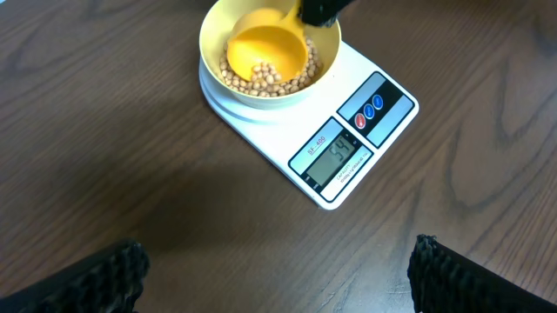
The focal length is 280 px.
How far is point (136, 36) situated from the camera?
338 mm

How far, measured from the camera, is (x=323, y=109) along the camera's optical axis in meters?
0.280

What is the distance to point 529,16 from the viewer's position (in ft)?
1.143

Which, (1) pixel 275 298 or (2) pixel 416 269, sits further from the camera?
(1) pixel 275 298

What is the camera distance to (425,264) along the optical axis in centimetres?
8.8

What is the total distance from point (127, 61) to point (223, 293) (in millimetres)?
275

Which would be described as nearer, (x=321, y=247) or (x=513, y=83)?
(x=321, y=247)

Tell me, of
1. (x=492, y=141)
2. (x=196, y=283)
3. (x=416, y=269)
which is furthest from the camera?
(x=492, y=141)

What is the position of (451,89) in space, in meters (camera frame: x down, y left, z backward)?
(-0.075, -0.191, -0.313)

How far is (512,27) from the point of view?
343 mm

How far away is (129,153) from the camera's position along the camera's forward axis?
0.288 m

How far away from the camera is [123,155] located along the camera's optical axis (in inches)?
11.30

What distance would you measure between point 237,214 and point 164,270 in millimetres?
81

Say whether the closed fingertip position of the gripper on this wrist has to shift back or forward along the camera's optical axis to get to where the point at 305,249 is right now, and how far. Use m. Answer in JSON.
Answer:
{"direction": "forward", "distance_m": 0.162}

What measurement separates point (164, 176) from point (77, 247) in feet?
0.325

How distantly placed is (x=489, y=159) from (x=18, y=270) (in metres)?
0.460

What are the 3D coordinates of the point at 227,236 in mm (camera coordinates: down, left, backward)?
(73, 49, -261)

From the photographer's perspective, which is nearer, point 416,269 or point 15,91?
point 416,269

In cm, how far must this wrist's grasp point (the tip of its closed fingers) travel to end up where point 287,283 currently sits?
17.1

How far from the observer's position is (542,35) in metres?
0.338

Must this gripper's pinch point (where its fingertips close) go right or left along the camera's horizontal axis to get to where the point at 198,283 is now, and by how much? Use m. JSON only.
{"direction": "left", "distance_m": 0.071}

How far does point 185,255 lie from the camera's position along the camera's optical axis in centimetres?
25.5

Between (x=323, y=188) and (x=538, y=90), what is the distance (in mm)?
275

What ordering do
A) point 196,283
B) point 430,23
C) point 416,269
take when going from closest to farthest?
point 416,269
point 196,283
point 430,23

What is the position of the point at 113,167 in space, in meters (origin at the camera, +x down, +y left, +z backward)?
(0.010, 0.168, -0.283)

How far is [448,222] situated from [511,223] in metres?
0.060

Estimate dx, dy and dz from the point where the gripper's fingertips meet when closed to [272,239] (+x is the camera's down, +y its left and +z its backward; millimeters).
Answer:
(42, 6, -165)
